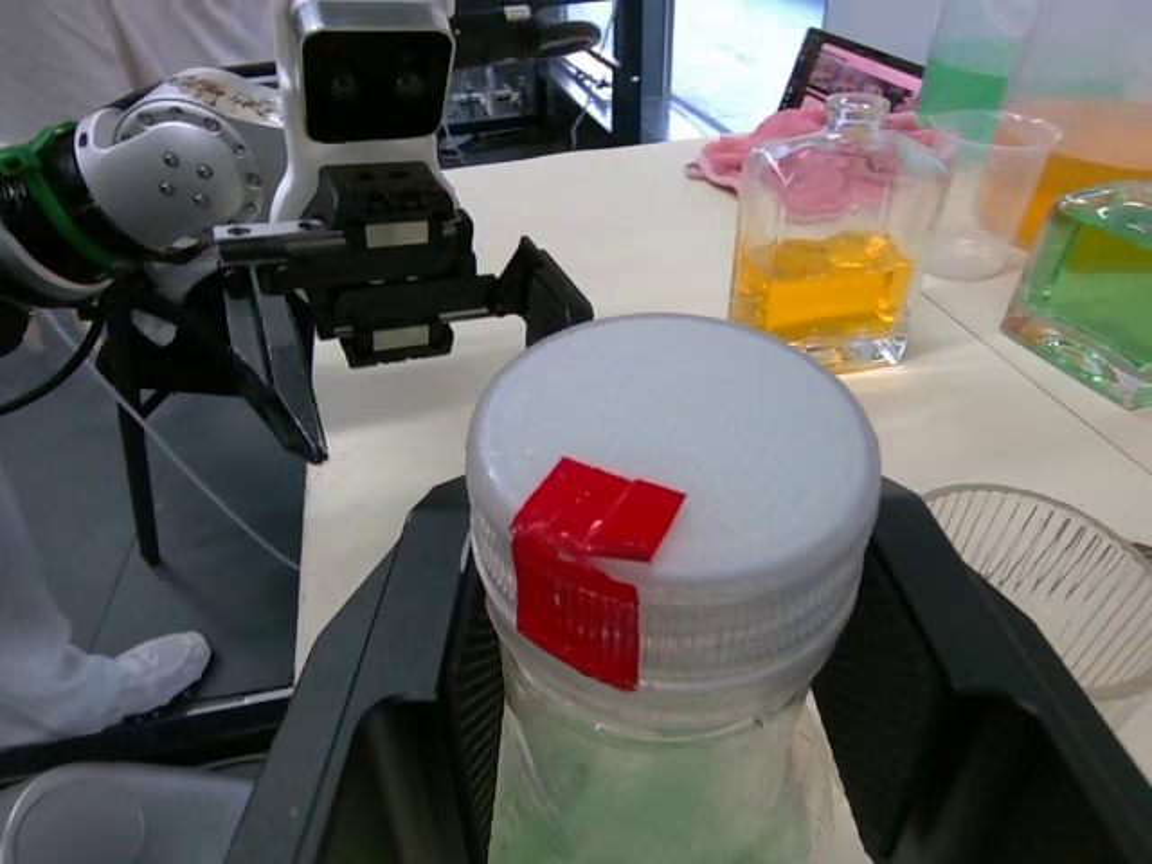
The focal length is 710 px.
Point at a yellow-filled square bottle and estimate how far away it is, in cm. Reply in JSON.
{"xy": [841, 198], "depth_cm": 34.6}
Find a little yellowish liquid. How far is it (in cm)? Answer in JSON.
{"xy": [841, 287], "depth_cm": 36.5}
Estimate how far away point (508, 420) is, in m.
0.065
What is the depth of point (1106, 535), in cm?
19.1
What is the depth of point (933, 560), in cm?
6.6
